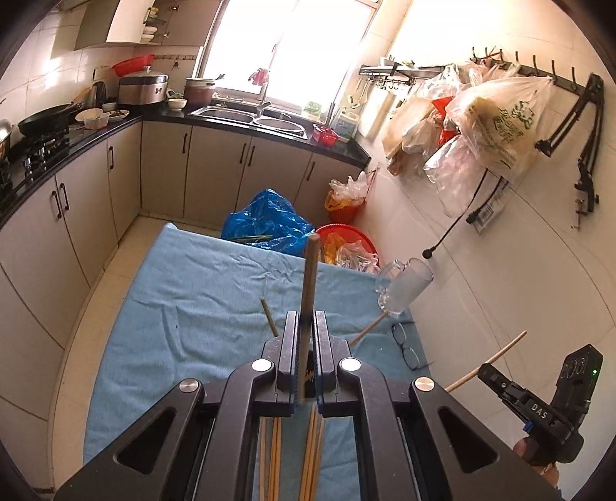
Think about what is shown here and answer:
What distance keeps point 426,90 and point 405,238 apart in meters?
0.60

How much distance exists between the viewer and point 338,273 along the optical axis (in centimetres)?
64.2

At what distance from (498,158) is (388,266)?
406 millimetres

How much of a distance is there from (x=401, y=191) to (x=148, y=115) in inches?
57.47

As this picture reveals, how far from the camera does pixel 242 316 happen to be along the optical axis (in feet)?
1.46

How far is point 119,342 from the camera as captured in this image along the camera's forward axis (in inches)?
11.68

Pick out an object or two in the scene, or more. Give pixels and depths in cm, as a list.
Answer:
- dark brown chopstick (311, 285): 13.1 cm
- tabletop (184, 293): 42.8 cm

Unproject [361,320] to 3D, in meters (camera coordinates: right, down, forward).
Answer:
(0.134, 0.154, 0.549)

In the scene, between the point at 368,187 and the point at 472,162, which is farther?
the point at 368,187

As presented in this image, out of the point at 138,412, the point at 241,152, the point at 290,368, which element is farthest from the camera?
the point at 241,152

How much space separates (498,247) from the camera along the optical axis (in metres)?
0.49

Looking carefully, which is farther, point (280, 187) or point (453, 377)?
point (280, 187)

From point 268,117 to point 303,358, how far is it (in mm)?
1702

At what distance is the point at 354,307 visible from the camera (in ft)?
1.88

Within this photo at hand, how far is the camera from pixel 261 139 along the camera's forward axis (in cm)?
120.8

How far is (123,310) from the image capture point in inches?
13.44

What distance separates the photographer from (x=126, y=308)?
345 millimetres

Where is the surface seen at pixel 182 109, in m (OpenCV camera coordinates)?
(-0.798, -0.953, 1.156)
